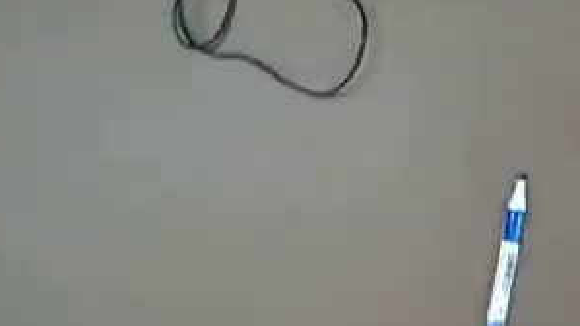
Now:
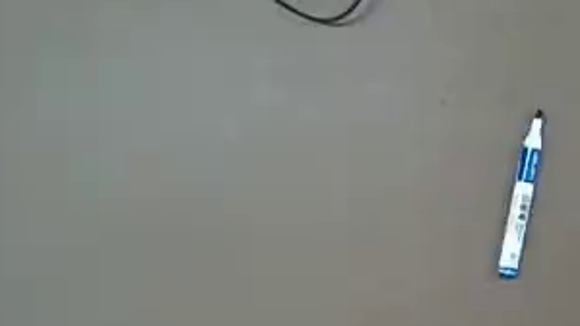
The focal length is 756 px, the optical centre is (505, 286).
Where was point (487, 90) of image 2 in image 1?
[473, 155]
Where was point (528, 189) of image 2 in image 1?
[514, 248]
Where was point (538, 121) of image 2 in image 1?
[521, 183]
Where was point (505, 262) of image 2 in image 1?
[493, 316]
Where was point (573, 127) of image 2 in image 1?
[554, 188]
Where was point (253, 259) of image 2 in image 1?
[253, 317]
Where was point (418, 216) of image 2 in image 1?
[409, 274]
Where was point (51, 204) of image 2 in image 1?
[62, 268]
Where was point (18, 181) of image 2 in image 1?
[31, 246]
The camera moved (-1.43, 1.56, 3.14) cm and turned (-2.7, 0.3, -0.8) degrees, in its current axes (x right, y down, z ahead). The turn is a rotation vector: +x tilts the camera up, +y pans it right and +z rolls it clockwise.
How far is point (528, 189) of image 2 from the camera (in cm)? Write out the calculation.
Same point in image 1: (514, 248)
Lens distortion: small
With the camera's turn undone = (514, 248) rotated by (2.7, -0.3, 0.8) degrees = (511, 212)
Parallax in y = 212 - 189 = 23 px
Pixels from centre = 212 - 286 = -74 px
Depth = (focal length · move down - pixels from centre · move ahead) / parallax = (756 · 1.56 - (-74) · 3.14) / 23 = (1179.36 - (-232.36)) / 23 = 1411.72 / 23 = 61.4 cm
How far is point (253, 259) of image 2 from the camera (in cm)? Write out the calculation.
Same point in image 1: (253, 317)
Lens distortion: small
With the camera's turn undone = (253, 317) rotated by (2.7, -0.3, 0.8) degrees = (249, 278)
Parallax in y = 278 - 259 = 19 px
Pixels from centre = 278 - 286 = -8 px
Depth = (focal length · move down - pixels from centre · move ahead) / parallax = (756 · 1.56 - (-8) · 3.14) / 19 = (1179.36 - (-25.12)) / 19 = 1204.48 / 19 = 63.4 cm
